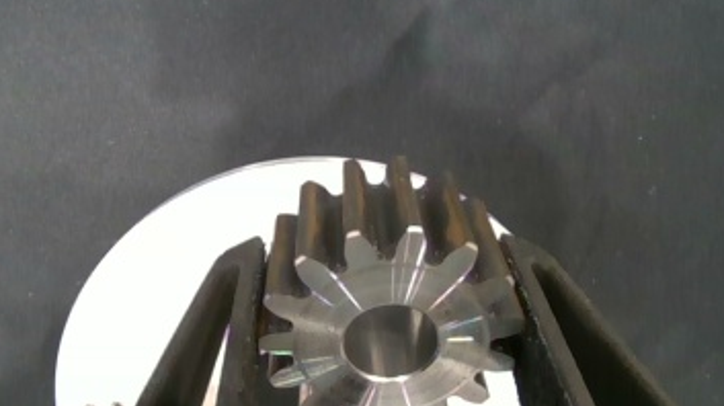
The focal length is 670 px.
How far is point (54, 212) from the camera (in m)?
0.16
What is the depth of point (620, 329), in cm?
16.9
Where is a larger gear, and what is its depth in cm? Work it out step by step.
Position in the image: (386, 269)
Edge pixels: (268, 285), (519, 308)
Size in the image = sqrt((519 - 268)^2 + (308 - 285)^2) = 252 px
True size: about 3.8 cm
Depth = focal length * true size / size in the image = 670 * 3.8 / 252 = 10.1 cm
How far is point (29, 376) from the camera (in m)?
0.18
